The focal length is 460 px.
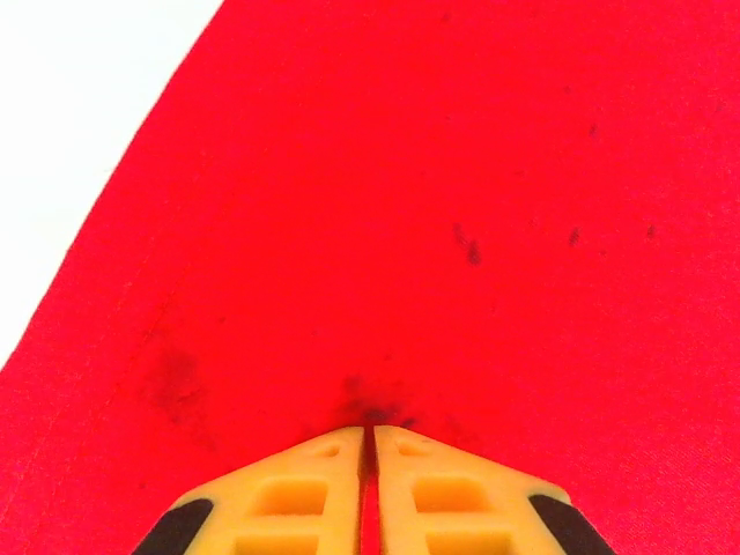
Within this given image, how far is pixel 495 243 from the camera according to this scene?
0.260ft

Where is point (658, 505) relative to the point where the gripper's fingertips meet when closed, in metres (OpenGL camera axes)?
(0.061, -0.012, -0.001)

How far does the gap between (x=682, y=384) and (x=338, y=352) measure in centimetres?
6.7

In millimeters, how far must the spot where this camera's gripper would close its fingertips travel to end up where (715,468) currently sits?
72

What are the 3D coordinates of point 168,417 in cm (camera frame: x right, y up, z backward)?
(-3.6, -2.6, -8.4)

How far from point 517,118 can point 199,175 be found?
0.176 ft

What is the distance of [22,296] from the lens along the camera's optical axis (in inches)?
3.26

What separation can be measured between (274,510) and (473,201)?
60 mm

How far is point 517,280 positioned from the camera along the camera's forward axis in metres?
0.081

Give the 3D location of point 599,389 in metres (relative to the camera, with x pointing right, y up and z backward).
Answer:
(0.045, -0.021, -0.086)

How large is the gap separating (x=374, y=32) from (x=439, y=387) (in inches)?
2.45

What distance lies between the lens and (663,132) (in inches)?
3.03

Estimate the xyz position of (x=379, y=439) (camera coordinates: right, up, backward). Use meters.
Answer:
(0.003, -0.029, -0.082)

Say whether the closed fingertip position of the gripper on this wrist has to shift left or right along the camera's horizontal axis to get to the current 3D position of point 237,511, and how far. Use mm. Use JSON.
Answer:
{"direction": "left", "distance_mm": 18}

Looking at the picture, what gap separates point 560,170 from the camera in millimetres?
77

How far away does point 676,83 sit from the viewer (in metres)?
0.075

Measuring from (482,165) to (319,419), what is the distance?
5.4 centimetres

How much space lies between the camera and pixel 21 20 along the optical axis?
0.074 metres

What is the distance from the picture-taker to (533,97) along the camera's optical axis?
75 millimetres

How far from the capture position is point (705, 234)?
0.081 meters

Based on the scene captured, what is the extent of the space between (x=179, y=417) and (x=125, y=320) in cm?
2.1
